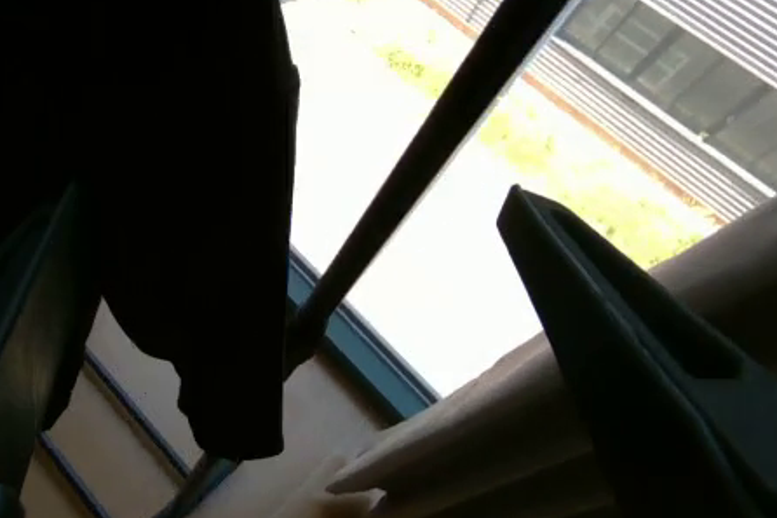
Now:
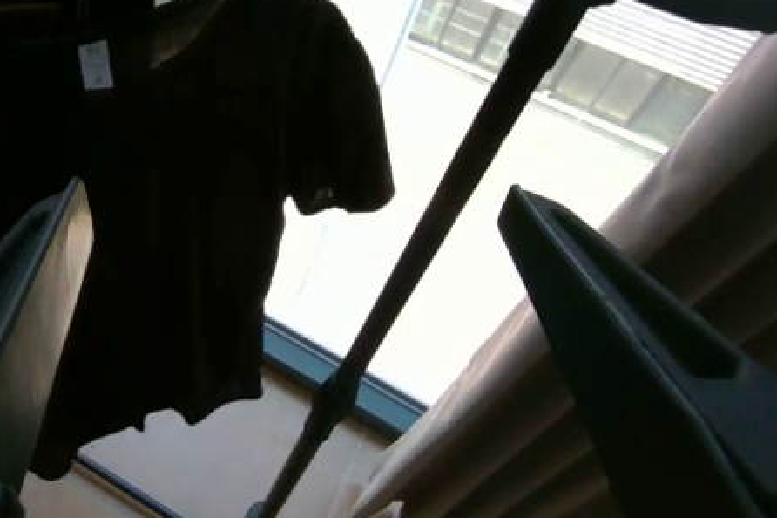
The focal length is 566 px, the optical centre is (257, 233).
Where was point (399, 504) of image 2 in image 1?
[381, 494]
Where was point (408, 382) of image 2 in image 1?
[430, 374]
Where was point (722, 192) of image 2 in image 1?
out of view
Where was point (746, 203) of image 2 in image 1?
out of view
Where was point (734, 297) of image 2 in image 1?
out of view
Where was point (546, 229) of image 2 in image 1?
on the gripper
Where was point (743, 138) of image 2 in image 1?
out of view
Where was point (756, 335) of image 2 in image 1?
out of view
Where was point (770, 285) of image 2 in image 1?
out of view
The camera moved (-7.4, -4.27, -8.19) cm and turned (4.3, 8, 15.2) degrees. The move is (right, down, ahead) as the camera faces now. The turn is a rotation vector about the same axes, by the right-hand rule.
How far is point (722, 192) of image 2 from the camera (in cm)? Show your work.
In image 1: out of view, so can't triangulate
Depth ≈ 51.9 cm
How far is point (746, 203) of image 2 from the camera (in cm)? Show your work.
In image 1: out of view, so can't triangulate
Depth ≈ 51.8 cm
